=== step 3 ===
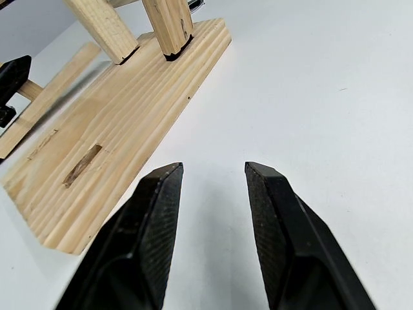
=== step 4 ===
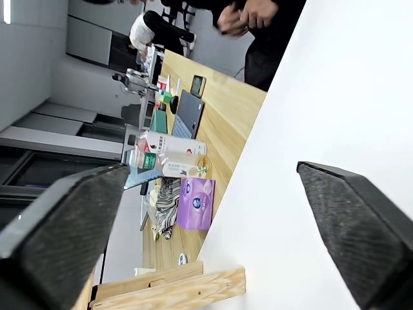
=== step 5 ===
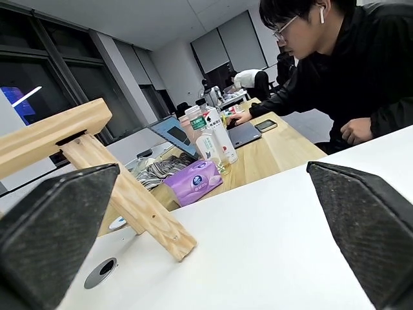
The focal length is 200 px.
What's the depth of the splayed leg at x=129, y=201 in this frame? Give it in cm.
25.3 cm

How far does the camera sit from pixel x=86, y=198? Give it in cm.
7.1 cm

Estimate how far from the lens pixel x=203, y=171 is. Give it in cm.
48.8 cm

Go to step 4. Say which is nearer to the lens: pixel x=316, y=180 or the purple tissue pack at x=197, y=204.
Pixel x=316, y=180

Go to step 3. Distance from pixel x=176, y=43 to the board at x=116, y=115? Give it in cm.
9.6 cm

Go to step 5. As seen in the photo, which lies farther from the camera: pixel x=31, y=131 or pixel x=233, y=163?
Pixel x=233, y=163

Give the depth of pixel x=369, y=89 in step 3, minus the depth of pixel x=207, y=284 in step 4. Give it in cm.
-14.6 cm

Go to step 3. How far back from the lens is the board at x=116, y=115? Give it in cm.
19.7 cm

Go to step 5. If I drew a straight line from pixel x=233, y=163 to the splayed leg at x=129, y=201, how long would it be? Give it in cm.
40.8 cm

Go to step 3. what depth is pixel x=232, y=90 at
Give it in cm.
18.2 cm

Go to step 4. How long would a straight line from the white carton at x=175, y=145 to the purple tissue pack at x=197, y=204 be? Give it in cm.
17.9 cm

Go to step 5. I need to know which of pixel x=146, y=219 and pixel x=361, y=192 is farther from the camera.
Pixel x=146, y=219

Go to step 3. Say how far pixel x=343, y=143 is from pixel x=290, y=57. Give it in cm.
10.2 cm

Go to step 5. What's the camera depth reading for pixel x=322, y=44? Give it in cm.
62.0 cm

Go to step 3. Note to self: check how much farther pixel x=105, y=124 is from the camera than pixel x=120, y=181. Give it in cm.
3.2 cm

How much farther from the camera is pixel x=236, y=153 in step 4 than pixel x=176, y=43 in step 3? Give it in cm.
22.9 cm

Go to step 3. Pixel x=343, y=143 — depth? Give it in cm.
12.1 cm

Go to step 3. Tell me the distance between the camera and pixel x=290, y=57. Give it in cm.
17.9 cm

